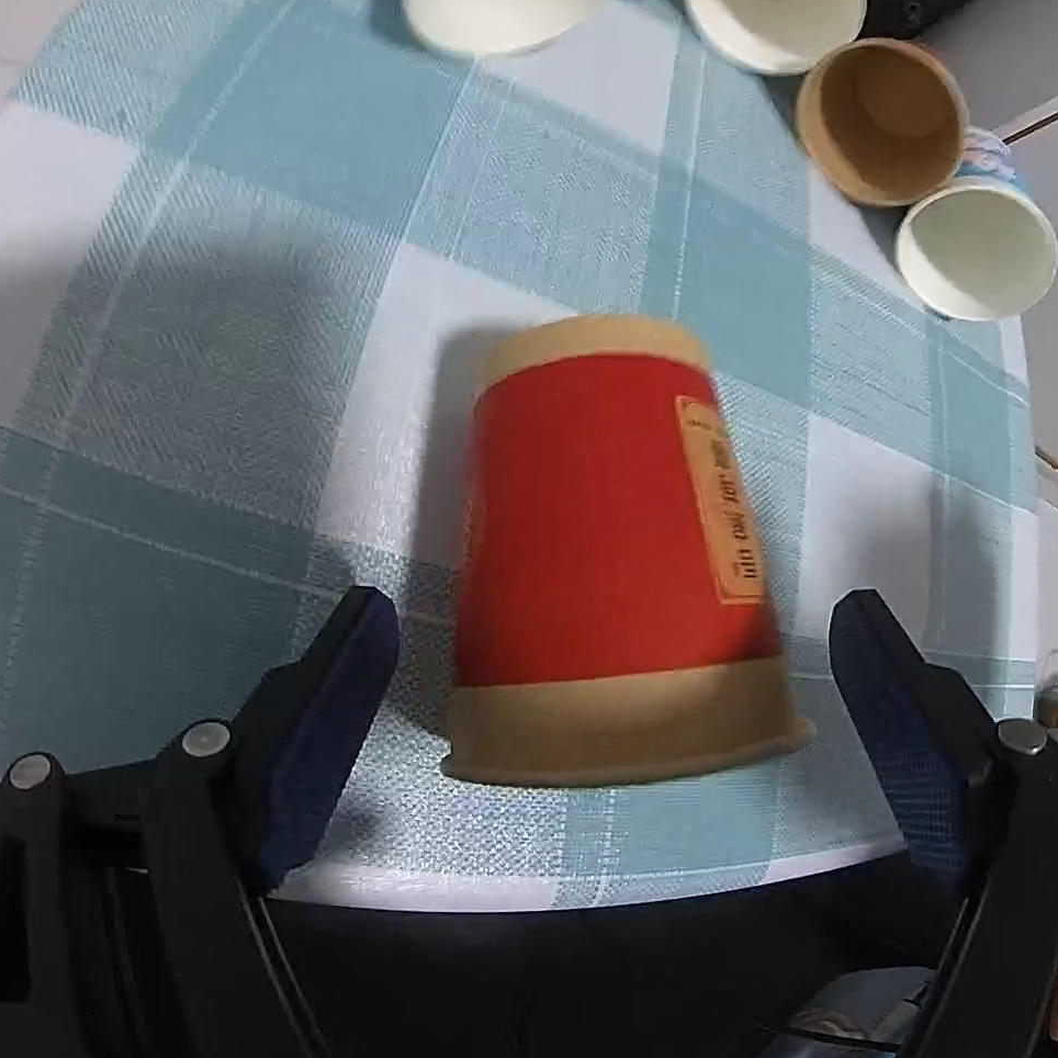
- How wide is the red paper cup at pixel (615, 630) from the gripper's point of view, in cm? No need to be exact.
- Looks like 5 cm.
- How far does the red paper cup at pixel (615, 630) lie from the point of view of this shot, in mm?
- That's 103 mm.
